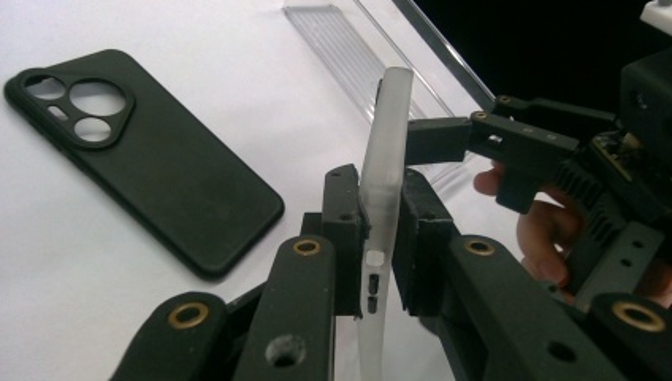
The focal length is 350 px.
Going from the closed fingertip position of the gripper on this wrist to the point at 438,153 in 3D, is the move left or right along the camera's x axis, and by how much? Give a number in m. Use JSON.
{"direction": "right", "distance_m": 0.044}

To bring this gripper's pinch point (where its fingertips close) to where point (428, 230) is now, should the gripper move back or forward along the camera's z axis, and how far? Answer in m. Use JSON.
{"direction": "back", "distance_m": 0.034}

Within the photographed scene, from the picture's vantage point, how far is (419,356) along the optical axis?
0.248 metres

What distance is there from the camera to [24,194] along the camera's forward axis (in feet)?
0.582

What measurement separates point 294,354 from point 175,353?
0.056 ft

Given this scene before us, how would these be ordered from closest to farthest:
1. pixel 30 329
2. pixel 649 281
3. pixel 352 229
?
pixel 352 229 → pixel 649 281 → pixel 30 329

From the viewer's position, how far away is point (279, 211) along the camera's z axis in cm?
23.8

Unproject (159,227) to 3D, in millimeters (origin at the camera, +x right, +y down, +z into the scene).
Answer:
(-100, 21, 194)

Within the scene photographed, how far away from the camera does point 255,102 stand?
0.289 metres

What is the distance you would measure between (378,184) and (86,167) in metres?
0.185

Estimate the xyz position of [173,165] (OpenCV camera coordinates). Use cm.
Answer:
(-10.2, -1.6, 21.5)

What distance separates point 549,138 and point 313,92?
0.220 metres

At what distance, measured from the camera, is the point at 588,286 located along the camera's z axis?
107 mm

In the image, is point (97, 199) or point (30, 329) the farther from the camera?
point (97, 199)

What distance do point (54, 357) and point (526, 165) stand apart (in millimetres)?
237

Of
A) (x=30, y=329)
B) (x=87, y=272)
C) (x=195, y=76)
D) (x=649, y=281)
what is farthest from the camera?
(x=195, y=76)

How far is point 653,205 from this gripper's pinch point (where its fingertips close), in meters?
0.106

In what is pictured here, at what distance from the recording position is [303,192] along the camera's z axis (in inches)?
10.53

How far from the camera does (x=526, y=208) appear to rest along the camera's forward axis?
18.5cm

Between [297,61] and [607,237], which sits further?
[297,61]

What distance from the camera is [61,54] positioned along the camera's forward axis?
224 millimetres

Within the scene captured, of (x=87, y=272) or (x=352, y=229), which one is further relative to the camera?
(x=87, y=272)

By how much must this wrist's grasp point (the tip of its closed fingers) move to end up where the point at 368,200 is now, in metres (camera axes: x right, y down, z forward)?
(-0.002, 0.001, -0.027)

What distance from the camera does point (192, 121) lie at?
9.34 inches

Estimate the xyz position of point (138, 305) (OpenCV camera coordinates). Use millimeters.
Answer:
(-103, 60, 179)

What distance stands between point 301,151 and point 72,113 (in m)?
0.154

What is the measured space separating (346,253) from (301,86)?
27.3 centimetres
